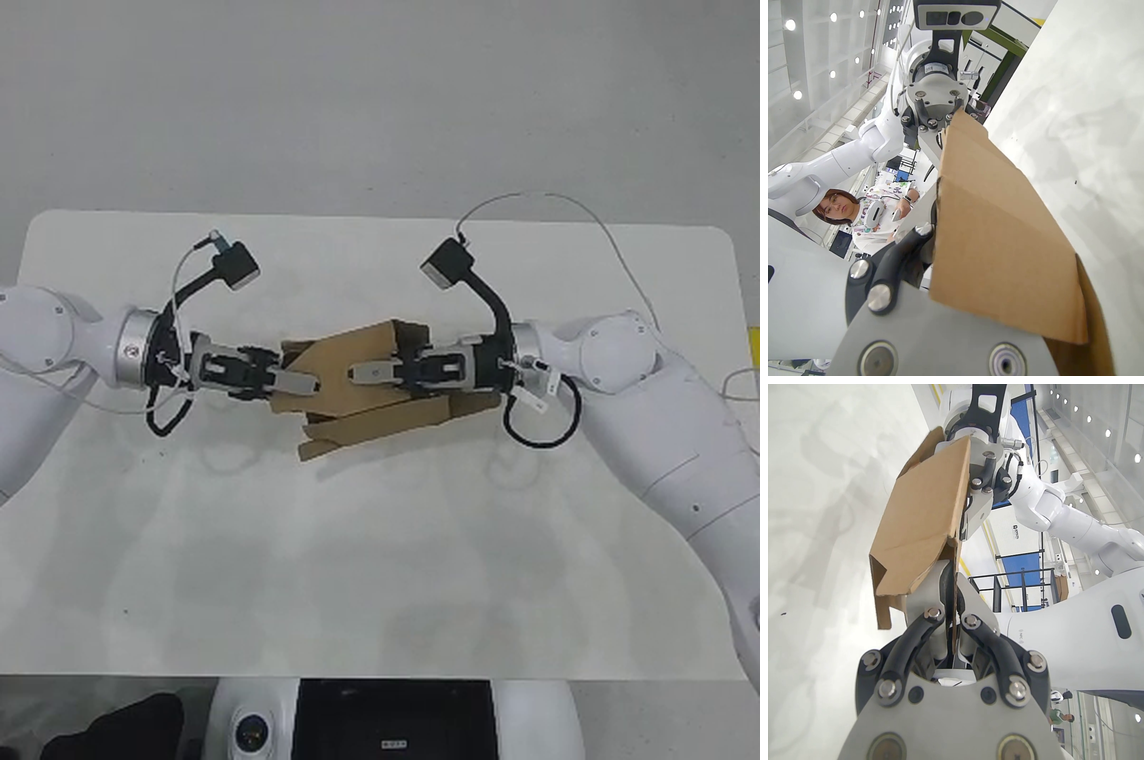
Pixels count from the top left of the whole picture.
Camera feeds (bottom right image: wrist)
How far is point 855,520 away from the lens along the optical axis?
250mm

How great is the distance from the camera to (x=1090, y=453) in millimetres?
4503

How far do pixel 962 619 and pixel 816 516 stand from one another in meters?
0.224

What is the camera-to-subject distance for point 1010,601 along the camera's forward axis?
4249 mm

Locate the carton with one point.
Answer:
[921,526]

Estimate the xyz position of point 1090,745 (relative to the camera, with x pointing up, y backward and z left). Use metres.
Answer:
(-4.135, -3.527, -3.227)

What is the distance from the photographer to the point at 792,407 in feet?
0.566

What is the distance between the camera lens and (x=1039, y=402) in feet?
16.113

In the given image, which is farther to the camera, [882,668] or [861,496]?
[861,496]

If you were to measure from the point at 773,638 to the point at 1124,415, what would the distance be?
588.3 cm

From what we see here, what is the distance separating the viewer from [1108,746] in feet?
10.987

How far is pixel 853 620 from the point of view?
0.229m

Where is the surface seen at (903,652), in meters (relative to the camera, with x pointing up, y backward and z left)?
(-0.034, -0.070, 0.022)

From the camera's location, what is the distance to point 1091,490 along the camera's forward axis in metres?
4.551

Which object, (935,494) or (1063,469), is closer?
(935,494)

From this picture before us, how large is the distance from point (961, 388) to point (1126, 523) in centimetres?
554.0

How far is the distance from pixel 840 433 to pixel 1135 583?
0.598 meters

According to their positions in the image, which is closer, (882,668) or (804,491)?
(882,668)
